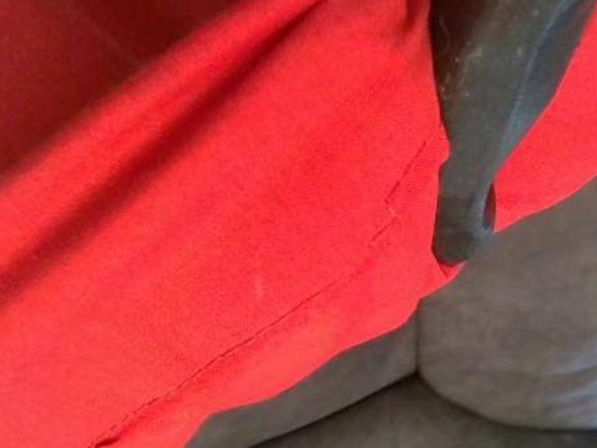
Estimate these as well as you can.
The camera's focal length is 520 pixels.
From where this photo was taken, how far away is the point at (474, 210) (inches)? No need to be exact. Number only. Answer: 3
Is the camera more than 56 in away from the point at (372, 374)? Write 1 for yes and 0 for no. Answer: 0
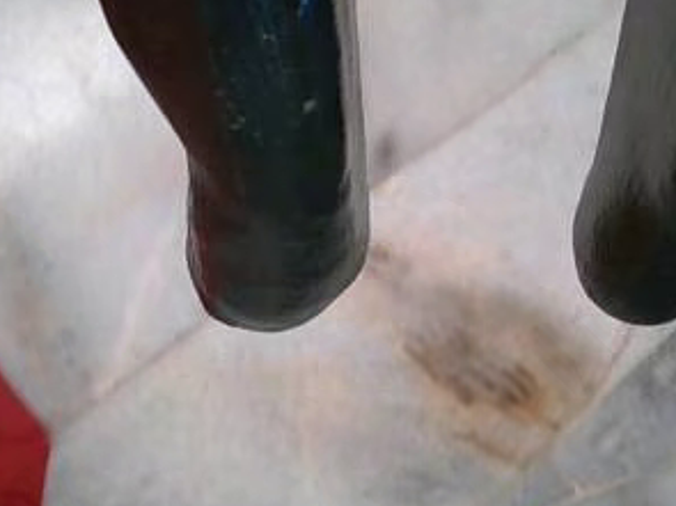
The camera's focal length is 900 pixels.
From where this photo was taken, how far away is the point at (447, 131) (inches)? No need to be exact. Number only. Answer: 24
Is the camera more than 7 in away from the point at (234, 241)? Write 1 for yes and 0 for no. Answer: 0
